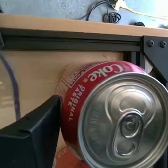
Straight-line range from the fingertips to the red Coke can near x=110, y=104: 3 centimeters.
